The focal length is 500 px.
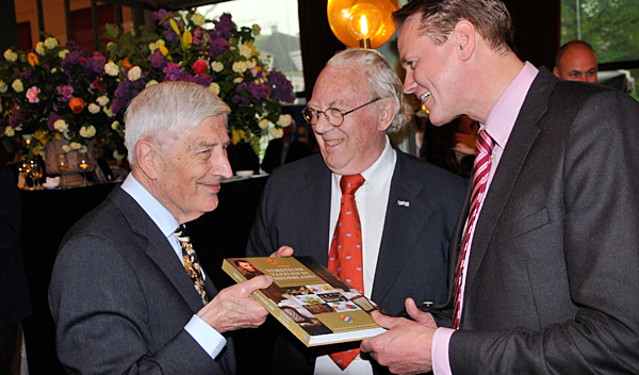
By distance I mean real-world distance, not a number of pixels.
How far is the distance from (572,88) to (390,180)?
932 millimetres

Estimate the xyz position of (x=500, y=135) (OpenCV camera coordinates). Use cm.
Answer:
(51, -15, 140)

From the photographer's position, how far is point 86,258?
54.1 inches

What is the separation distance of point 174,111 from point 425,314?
3.51 ft

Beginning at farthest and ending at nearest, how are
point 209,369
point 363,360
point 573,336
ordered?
point 363,360 > point 209,369 > point 573,336

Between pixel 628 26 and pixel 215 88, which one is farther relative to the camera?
pixel 628 26

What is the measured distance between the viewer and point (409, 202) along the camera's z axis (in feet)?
6.50

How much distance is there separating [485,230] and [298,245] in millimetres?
926

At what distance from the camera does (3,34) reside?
26.7ft

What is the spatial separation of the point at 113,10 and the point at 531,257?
1087cm

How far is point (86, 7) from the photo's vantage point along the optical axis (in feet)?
31.5

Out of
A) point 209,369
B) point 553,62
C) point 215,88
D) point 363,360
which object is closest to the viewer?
point 209,369

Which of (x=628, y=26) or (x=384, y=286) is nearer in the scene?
(x=384, y=286)

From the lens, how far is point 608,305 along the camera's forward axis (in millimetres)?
1058

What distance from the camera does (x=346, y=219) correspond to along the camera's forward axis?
6.55 ft

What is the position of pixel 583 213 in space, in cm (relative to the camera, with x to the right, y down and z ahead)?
(58, 6, 109)

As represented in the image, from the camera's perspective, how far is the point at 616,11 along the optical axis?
274 inches

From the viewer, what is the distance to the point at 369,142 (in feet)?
6.77

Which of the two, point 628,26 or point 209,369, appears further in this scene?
point 628,26

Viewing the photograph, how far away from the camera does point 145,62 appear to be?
338 cm

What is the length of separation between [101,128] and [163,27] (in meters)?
0.85

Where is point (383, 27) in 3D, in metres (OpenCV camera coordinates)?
(0.45, -1.11, 3.45)

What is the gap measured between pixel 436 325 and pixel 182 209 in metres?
0.95
